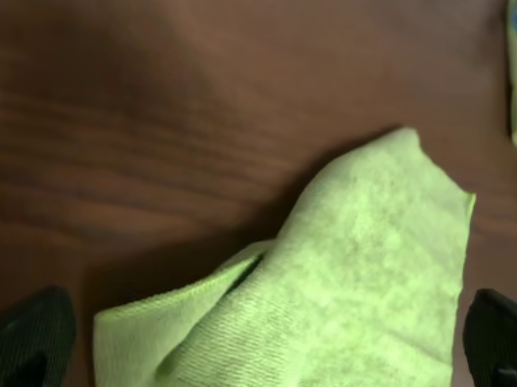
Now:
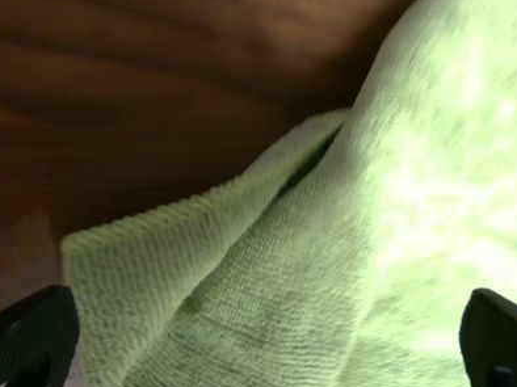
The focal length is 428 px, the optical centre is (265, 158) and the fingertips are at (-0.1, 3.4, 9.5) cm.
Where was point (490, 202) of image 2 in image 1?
[388, 307]
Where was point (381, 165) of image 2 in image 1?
[294, 275]
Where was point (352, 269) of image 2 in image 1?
[276, 347]
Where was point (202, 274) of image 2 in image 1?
[176, 343]
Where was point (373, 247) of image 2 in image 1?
[292, 333]
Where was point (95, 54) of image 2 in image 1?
[118, 203]
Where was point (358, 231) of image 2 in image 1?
[280, 320]
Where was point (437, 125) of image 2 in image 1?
[336, 249]
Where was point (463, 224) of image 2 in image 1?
[367, 324]
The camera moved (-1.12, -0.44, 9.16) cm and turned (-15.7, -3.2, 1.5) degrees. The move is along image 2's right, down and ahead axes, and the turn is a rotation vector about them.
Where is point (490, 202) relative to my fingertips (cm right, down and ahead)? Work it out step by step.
Same point in image 1: (388, 307)
Lens distortion: small
Corrected for the turn = (388, 307) rotated by (15.7, 3.2, -1.5) degrees = (409, 182)
Shift in x = 409 − 490 = -81 px
Pixels from centre = 409 − 265 = 144 px
Depth = (focal length × move right − pixels from centre × move ahead) / shift = (428 × (-1.12) − 144 × 9.16) / (-81) = (-479.36 − 1319.04) / (-81) = -1798.4 / (-81) = 22.2 cm
Right of the camera = (x − centre x) × depth / focal length = (490 − 265) × 22.2 / 428 = 11.7 cm
Down from the camera = (y − centre y) × depth / focal length = (202 − 158) × 22.2 / 428 = 2.3 cm
From the fingertips = (right, down, depth) − fingertips = (11.7, 2.3, 22.2) − (-0.1, 3.4, 9.5) = (11.8, -1.1, 12.7) cm
Would the fingertips close on that exact spot? no
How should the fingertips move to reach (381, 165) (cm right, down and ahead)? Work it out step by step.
Same point in image 1: (294, 275)
Lens distortion: small
Corrected for the turn = (294, 275) rotated by (15.7, 3.2, -1.5) degrees = (318, 154)
Shift in x = 318 − 381 = -63 px
Pixels from centre = 318 − 265 = 53 px
Depth = (focal length × move right − pixels from centre × move ahead) / shift = (428 × (-1.12) − 53 × 9.16) / (-63) = (-479.36 − 485.48) / (-63) = -964.84 / (-63) = 15.3 cm
Right of the camera = (x − centre x) × depth / focal length = (381 − 265) × 15.3 / 428 = 4.1 cm
Down from the camera = (y − centre y) × depth / focal length = (165 − 158) × 15.3 / 428 = 0.3 cm
From the fingertips = (right, down, depth) − fingertips = (4.1, 0.3, 15.3) − (-0.1, 3.4, 9.5) = (4.2, -3.1, 5.8) cm
Would the fingertips close on that exact spot? no
